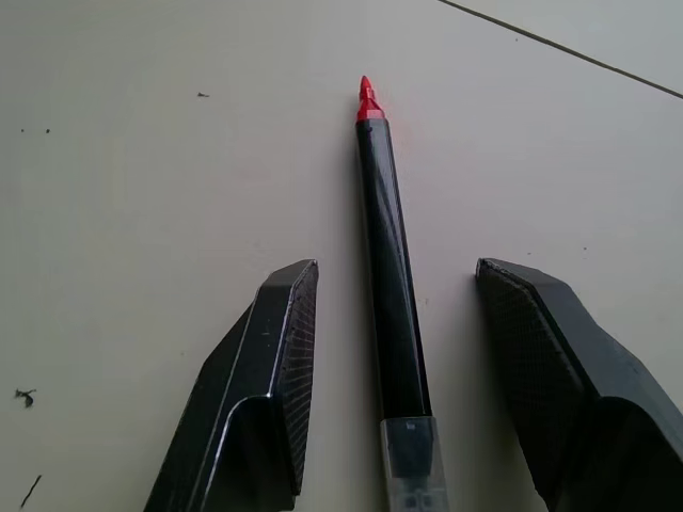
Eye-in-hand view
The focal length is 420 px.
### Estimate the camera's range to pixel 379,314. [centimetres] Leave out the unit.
9.3

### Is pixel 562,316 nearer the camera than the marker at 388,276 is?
yes

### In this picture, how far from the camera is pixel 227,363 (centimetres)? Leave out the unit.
6.5

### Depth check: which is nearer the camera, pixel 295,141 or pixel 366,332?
pixel 366,332

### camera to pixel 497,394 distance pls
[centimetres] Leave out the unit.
9.9

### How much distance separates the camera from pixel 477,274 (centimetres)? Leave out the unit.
11.0

